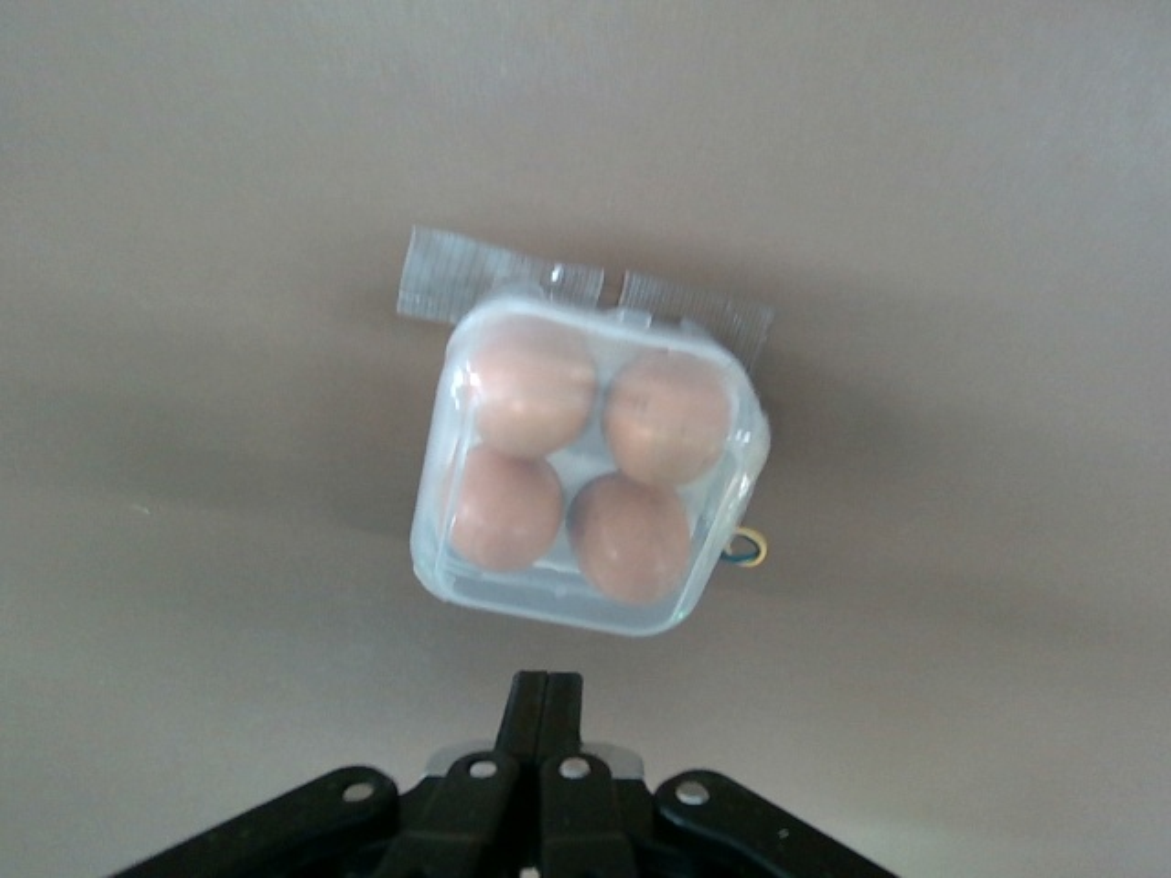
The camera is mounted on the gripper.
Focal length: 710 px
Tell me the width of the orange-brown egg seen at (668,406) in the real world. Roughly is fine.
Answer:
Just about 39 mm.
If I'm looking through this camera, how far away is the orange-brown egg seen at (668,406)? Roughly is fine.
Answer:
Around 213 mm.
